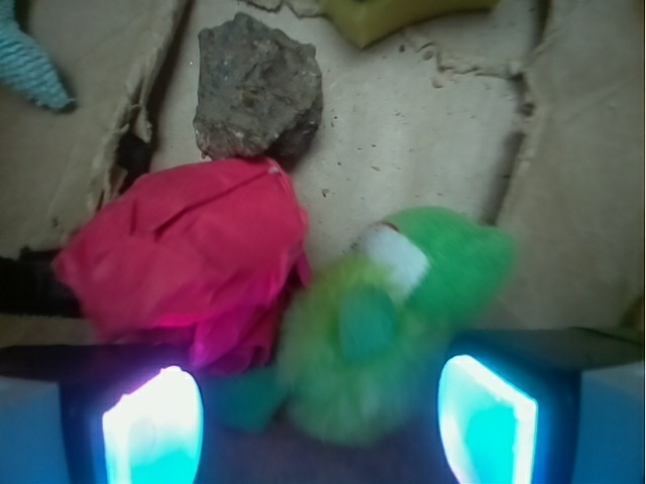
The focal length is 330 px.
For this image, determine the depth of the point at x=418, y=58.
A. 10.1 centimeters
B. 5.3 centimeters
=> A
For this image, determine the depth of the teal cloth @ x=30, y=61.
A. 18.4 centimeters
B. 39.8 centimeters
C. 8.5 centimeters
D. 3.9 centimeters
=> C
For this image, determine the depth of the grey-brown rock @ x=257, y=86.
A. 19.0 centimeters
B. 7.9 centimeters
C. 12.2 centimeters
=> B
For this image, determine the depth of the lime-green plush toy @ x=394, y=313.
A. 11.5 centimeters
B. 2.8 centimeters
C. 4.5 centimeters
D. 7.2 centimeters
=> D
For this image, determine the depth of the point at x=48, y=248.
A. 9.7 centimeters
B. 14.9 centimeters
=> A
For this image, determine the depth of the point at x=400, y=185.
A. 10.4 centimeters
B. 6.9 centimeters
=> A
